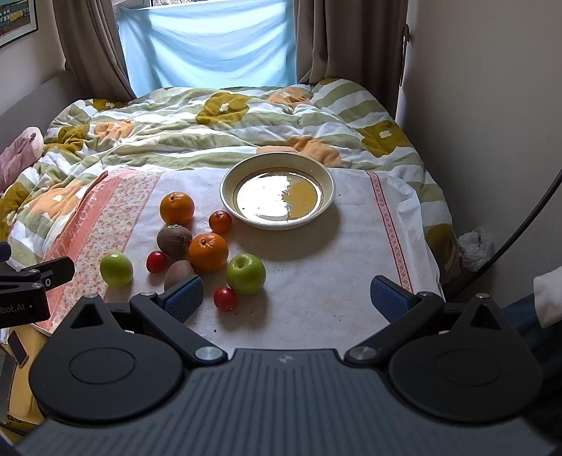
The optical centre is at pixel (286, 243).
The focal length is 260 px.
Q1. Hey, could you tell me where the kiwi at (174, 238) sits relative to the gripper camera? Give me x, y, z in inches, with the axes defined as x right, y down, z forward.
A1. (-6.4, 1.3, 14.5)

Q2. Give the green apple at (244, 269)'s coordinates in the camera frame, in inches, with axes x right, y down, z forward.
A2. (-1.9, 2.6, 12.6)

